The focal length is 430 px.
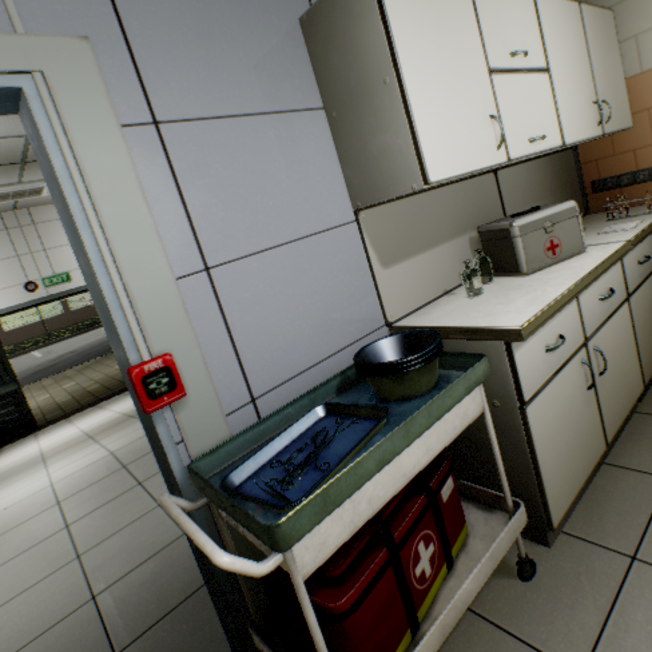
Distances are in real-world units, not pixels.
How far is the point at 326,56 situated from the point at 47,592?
10.1ft

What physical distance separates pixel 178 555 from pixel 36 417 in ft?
27.4

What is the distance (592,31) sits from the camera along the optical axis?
8.00ft

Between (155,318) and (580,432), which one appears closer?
(155,318)

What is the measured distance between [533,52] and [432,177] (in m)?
1.14

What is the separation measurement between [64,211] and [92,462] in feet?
11.7

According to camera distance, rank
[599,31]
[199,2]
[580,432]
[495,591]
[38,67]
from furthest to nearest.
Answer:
[599,31] → [580,432] → [495,591] → [199,2] → [38,67]

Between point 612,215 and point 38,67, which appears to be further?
point 612,215

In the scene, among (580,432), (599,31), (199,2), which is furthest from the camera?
(599,31)

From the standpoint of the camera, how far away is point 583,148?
3212 mm

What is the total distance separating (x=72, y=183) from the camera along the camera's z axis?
1.21m

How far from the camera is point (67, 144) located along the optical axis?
118cm

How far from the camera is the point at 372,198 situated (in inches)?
67.9

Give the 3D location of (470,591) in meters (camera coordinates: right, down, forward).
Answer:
(0.45, 0.81, 1.38)

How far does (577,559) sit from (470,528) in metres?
0.44

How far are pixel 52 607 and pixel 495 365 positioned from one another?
2.56 metres

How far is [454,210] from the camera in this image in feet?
7.42

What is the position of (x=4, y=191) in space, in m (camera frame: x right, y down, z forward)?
(-4.64, -1.97, 6.20)

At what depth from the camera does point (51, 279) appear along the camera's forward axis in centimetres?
814

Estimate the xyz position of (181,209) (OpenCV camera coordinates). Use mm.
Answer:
(-472, -389, 1389)

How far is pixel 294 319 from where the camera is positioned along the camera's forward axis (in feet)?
5.44

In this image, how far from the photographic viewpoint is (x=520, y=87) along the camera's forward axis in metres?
1.90

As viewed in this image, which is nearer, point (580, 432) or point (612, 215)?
point (580, 432)
